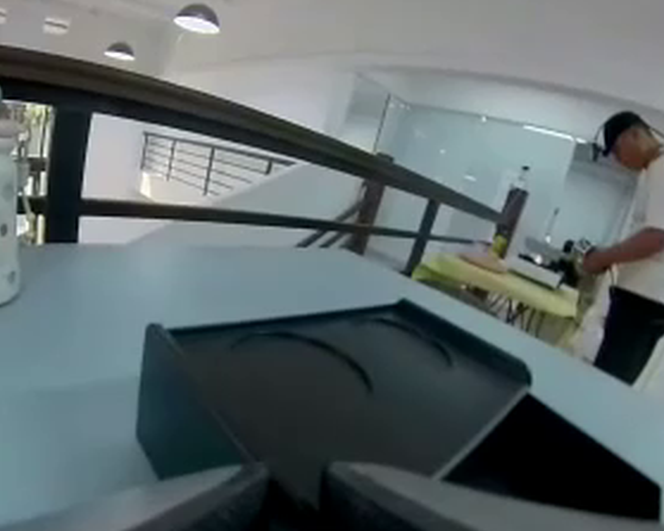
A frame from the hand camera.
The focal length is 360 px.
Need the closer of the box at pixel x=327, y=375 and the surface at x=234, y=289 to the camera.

box at pixel x=327, y=375

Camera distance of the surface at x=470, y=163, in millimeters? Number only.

4911

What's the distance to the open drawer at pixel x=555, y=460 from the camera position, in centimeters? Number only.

23.9

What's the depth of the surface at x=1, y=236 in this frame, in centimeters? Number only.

23.5

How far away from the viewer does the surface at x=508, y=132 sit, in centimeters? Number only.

461.1

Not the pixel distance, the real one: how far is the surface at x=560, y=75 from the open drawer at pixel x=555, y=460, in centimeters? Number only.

356.7

